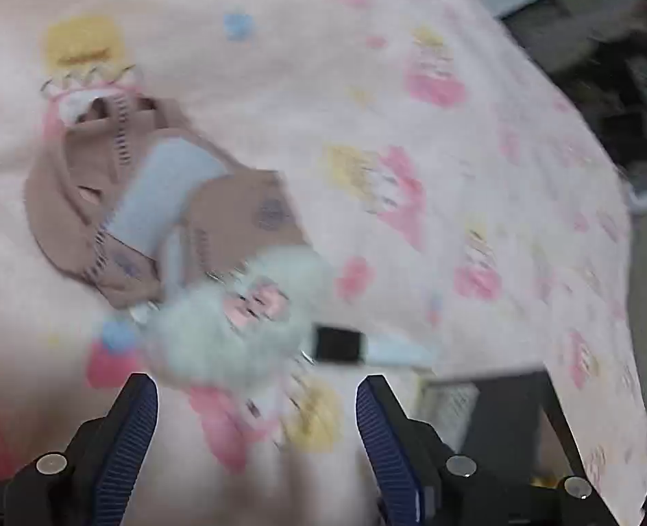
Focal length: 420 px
depth to point <521, 267>: 48.3 cm
depth to point <316, 479>: 21.1 cm
depth to point <64, 238>: 14.4 cm
depth to point <125, 275>: 15.9 cm
depth to point <296, 20>: 23.9 cm
